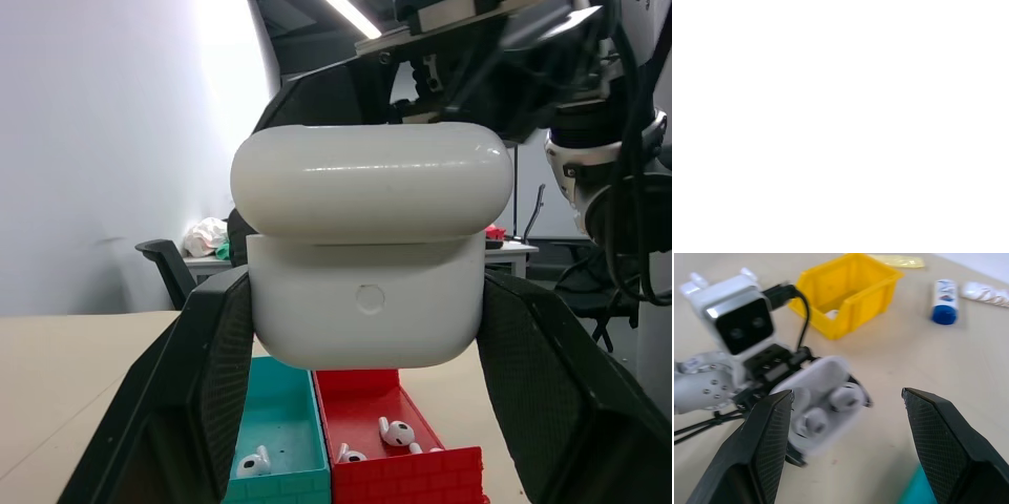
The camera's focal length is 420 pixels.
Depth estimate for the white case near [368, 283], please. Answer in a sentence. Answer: The distance between the lens and the white case near [368, 283] is 84 mm.
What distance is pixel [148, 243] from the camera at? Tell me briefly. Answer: The scene depth at pixel [148, 243] is 939 mm.
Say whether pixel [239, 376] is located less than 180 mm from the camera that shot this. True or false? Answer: true
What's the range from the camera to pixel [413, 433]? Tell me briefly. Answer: Measured from the camera, pixel [413, 433] is 278 mm away.
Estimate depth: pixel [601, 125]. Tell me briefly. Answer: The camera sees pixel [601, 125] at a depth of 271 mm.
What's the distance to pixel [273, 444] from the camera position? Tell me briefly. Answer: Pixel [273, 444] lies at roughly 281 mm from the camera.
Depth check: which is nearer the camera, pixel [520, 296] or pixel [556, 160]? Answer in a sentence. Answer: Measured from the camera, the closer of pixel [520, 296] and pixel [556, 160] is pixel [520, 296].
